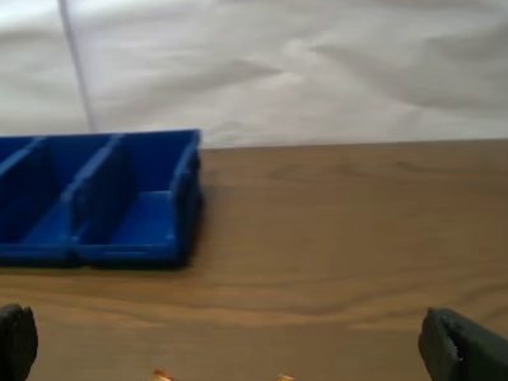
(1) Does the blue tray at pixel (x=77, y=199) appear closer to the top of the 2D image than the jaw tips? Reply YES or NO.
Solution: YES.
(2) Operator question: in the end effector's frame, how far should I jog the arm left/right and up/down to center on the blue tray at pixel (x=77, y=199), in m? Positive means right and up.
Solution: (-0.147, -0.121)
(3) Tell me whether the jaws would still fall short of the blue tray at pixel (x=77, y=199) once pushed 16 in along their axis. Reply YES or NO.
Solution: NO.
